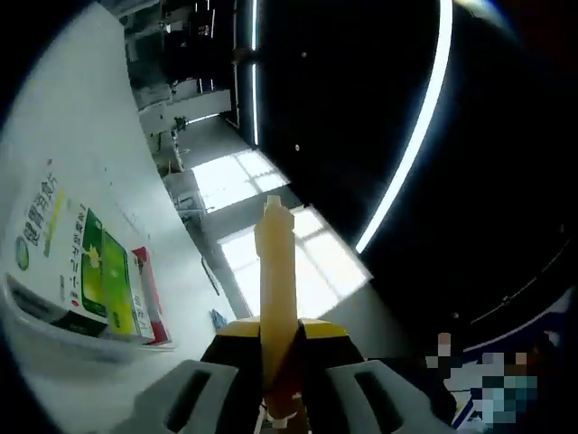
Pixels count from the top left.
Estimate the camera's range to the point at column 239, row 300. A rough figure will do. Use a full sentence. The depth of the point at column 239, row 300 is 8 feet.
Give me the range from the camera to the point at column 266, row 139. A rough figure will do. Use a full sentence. The photo places the point at column 266, row 139 at a depth of 14 feet.
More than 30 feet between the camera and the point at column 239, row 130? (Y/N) N.
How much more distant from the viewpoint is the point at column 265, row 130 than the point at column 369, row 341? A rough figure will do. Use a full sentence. The distance from the camera to the point at column 265, row 130 minus the distance to the point at column 369, row 341 comes out to 8 feet.
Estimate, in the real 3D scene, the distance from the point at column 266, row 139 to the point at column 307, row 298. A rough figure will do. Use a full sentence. Going straight from the point at column 266, row 139 to the point at column 307, row 298 covers 13 feet.
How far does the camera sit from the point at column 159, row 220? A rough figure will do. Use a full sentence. The point at column 159, row 220 appears at a camera distance of 2 feet.
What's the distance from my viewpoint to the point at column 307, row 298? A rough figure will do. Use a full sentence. From where the picture was taken, the point at column 307, row 298 is about 8 feet away.
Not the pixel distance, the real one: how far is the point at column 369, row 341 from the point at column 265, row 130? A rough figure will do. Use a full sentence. Measured point to point, the point at column 369, row 341 and the point at column 265, row 130 are 16 feet apart.
